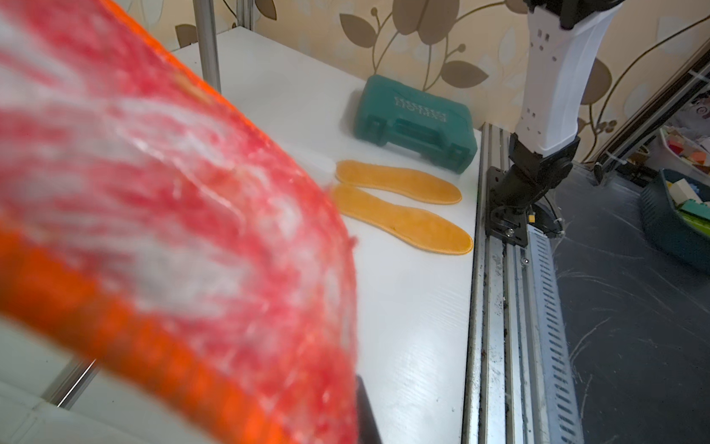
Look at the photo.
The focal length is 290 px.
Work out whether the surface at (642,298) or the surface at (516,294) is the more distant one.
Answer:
The surface at (642,298).
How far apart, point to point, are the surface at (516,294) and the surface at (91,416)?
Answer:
49.7 cm.
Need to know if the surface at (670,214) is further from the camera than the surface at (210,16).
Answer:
Yes.
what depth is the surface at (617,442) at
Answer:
32.5 cm.
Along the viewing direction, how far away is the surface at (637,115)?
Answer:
67.7 cm.
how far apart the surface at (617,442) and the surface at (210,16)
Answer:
64.7 cm.
